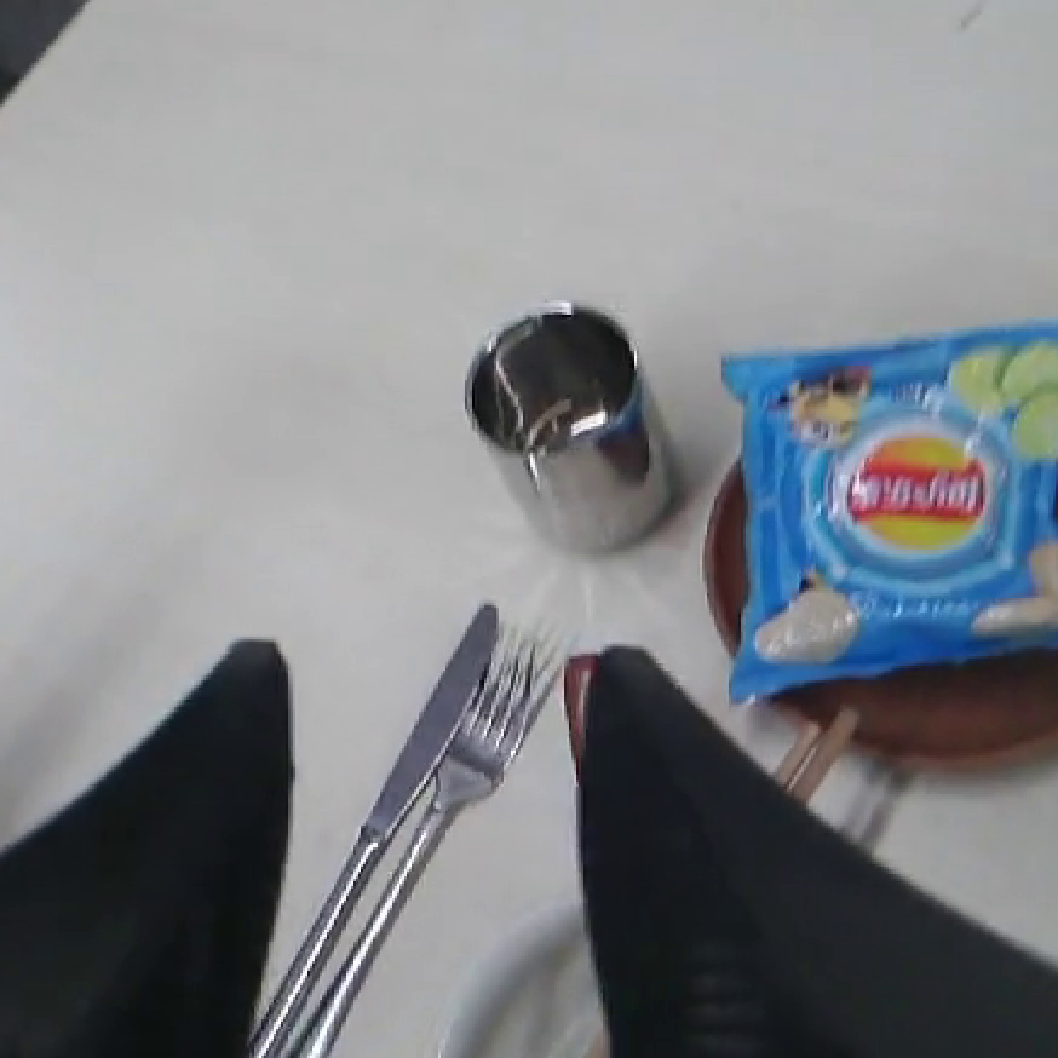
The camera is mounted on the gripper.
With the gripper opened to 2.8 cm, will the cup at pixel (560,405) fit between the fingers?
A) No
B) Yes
A
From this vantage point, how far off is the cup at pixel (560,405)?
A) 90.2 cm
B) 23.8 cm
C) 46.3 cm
C
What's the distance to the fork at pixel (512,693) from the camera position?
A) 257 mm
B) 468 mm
B
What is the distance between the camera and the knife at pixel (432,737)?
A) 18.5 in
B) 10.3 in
A
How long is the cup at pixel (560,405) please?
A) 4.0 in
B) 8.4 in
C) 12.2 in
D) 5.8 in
A
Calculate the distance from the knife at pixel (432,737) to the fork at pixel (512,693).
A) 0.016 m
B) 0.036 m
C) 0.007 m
B
